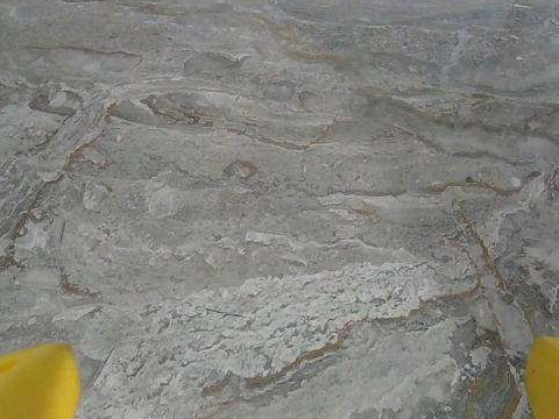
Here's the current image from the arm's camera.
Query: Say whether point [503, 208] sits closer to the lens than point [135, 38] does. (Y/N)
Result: Y
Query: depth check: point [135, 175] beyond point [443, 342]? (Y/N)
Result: Y
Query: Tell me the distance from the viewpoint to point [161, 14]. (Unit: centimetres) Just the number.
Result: 27.5
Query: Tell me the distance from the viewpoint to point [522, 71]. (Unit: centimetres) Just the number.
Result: 24.6
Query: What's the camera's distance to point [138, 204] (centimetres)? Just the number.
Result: 19.2
